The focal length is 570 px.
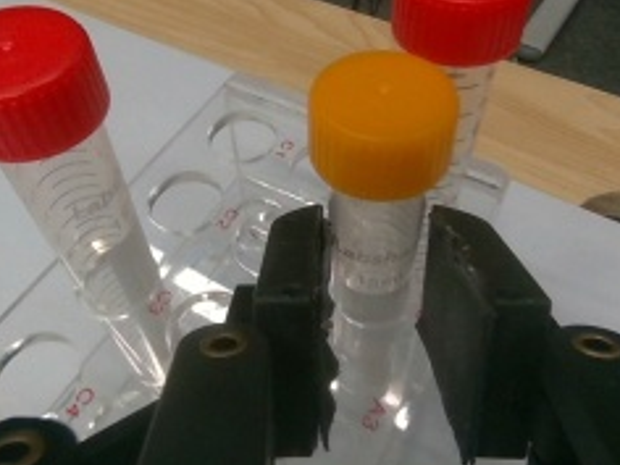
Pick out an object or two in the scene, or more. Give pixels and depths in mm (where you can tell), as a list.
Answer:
- orange-capped tube (382, 127): 62 mm
- clear plastic rack (198, 190)

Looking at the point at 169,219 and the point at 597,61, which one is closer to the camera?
the point at 169,219

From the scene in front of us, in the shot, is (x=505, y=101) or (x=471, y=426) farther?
(x=505, y=101)

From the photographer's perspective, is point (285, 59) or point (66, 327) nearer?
point (66, 327)

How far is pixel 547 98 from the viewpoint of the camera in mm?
281

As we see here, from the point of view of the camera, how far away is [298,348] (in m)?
0.072

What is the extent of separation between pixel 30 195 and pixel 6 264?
0.470 ft

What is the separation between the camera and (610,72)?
1.210 m

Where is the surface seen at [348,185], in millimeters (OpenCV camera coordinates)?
(5, -6, 67)

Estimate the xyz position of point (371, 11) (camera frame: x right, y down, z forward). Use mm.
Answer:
(150, -533, 1368)

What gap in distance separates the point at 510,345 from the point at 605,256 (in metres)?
0.156

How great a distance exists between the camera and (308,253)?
0.079 metres

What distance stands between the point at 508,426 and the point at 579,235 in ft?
0.507

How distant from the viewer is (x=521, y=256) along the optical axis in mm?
204

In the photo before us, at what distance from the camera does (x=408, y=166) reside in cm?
6.4

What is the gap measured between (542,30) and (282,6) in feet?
3.613

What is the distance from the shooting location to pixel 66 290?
119mm

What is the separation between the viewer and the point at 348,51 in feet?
1.009
